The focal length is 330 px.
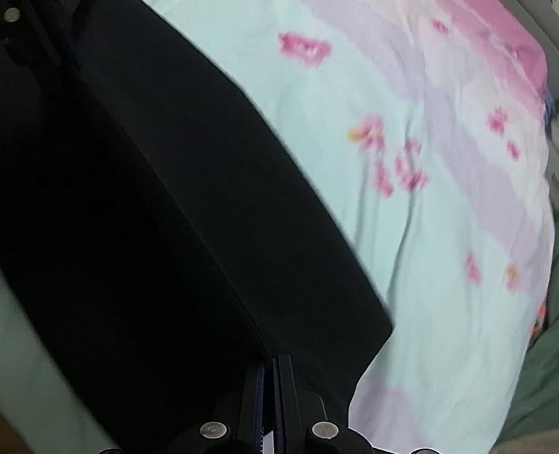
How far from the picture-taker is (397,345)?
242 mm

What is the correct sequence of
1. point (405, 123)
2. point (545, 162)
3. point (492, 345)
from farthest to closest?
1. point (545, 162)
2. point (405, 123)
3. point (492, 345)

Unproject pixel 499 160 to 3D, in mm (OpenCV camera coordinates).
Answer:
(329, -112, 418)

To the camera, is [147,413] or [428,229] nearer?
[147,413]

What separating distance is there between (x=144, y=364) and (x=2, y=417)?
0.406ft

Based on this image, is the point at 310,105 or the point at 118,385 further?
the point at 310,105

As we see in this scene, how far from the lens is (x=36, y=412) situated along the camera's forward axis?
0.15 metres

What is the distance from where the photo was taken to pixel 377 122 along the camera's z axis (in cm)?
32.3

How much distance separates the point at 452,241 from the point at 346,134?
0.15 m

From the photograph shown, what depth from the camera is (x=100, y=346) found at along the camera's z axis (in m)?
0.16

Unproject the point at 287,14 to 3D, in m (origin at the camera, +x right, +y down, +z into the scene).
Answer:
(0.012, -0.257, 0.344)

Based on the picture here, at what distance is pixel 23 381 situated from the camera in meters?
0.15

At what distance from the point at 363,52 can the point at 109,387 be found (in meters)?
0.42

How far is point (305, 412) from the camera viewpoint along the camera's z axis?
78mm

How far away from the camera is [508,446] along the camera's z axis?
678mm

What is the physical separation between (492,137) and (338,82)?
291 mm

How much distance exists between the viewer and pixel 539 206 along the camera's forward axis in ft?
1.42

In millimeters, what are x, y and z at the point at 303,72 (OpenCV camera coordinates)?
(25, -157, 311)

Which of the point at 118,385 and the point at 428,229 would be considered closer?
the point at 118,385

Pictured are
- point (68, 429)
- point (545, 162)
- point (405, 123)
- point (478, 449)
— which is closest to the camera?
point (68, 429)

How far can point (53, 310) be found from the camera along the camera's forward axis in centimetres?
15.7

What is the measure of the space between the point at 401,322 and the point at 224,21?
0.33 m

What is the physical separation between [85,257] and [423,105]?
1.298 ft
